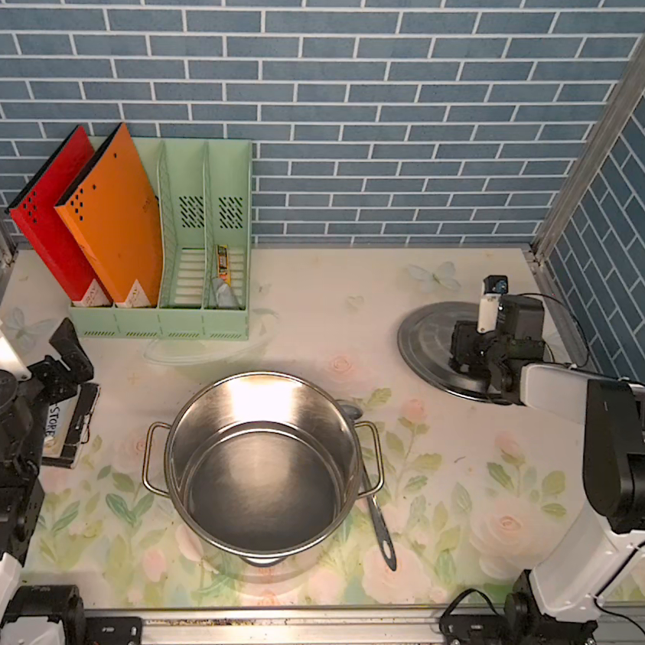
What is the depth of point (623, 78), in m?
0.965
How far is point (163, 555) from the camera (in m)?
0.828
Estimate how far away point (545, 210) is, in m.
1.205
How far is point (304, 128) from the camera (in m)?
1.039
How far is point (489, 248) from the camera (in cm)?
126.1
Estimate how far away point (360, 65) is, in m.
0.945
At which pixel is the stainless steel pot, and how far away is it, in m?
(262, 468), 0.926 m
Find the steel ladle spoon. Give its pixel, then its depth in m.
(385, 541), 0.840 m
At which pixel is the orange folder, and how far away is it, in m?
(113, 205), 0.917 m
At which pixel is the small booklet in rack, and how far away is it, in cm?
(226, 297), 111.9 cm
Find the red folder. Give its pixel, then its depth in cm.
(35, 217), 88.8 cm
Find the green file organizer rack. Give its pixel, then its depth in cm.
(205, 263), 116.1 cm
